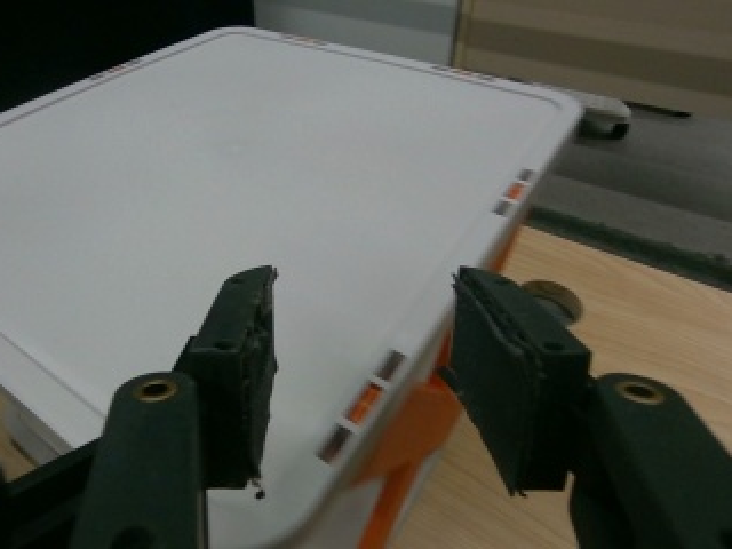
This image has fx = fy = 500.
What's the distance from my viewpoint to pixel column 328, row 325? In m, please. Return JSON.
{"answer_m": 0.142}

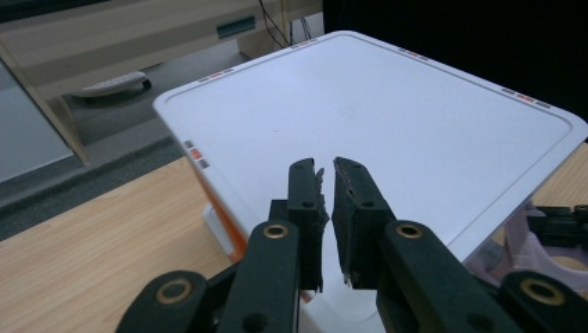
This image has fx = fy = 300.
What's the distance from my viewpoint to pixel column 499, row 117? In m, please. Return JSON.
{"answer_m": 0.225}

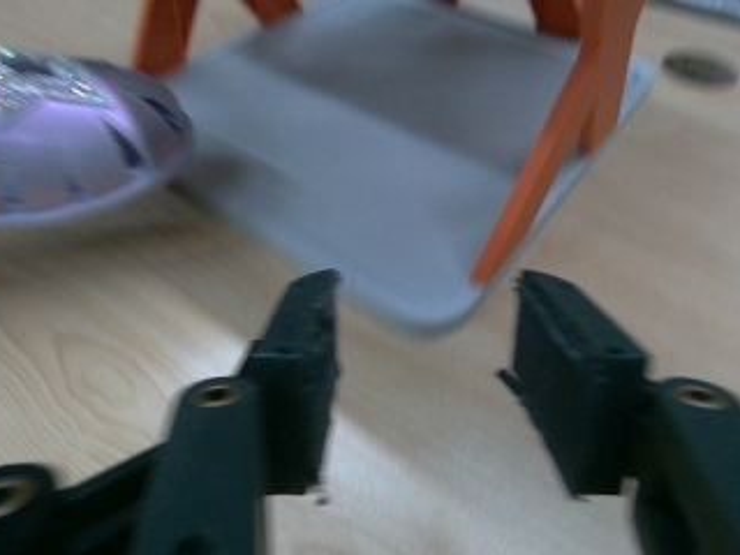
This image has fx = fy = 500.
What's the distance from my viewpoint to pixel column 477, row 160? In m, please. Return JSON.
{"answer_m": 0.258}

